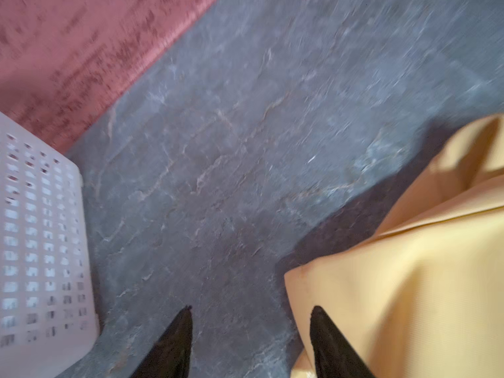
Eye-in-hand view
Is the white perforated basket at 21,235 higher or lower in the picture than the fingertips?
Higher

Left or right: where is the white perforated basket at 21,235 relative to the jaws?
Left

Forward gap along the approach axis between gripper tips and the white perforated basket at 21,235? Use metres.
~0.07 metres

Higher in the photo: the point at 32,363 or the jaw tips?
The jaw tips

